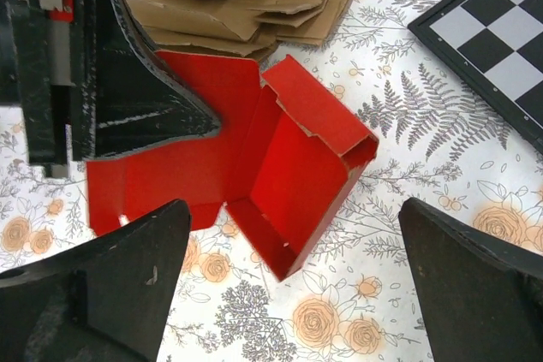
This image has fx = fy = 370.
sideways offset of the paper box seen at <278, 167> from fingertips (m; positive means right): -0.013
distance camera to the black-and-white checkered board seen at <541, 32> (m): 0.329
left or right the black-and-white checkered board seen at <541, 32>: right
